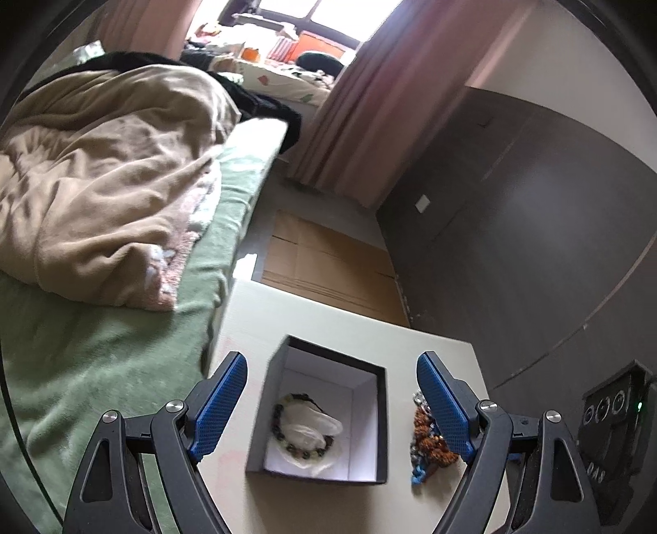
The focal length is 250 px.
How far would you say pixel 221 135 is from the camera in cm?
44.7

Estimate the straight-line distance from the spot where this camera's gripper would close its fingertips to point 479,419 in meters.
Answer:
0.083

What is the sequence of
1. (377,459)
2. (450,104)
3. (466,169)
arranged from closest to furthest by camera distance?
(377,459) < (466,169) < (450,104)

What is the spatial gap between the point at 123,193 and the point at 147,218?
0.048 m

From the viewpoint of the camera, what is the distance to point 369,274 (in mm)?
1256

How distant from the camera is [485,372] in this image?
68.8 cm

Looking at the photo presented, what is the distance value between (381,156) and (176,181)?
1382mm

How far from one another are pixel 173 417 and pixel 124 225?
250 mm

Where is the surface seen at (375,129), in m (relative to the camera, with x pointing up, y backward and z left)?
(0.915, -1.265, -0.267)

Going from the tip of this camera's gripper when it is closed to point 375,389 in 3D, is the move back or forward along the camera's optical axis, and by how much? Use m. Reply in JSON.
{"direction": "forward", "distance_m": 0.099}

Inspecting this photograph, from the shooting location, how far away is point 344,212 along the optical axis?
5.182ft

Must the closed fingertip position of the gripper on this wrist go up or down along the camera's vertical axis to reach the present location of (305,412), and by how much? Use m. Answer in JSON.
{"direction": "down", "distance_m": 0.079}

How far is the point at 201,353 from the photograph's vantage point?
23.0 cm

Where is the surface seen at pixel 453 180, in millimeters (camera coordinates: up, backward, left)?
(529, -1083, -620)

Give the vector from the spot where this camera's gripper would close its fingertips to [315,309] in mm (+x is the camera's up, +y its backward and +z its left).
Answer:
(4, -192, 19)

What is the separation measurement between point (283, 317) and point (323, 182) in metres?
1.403

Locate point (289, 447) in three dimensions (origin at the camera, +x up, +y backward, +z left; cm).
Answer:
(-14.3, -18.8, 3.6)

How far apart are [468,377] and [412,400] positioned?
153 mm

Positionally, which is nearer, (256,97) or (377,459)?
(377,459)

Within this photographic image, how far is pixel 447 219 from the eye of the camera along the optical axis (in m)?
1.071

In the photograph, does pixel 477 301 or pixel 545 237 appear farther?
pixel 477 301

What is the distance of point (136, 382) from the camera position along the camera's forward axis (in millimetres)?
163

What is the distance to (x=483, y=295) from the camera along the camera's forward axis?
0.795 m

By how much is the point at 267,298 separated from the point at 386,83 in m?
1.425

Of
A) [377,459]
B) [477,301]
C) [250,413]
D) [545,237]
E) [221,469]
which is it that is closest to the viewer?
[221,469]

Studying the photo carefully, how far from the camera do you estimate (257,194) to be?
0.550 meters
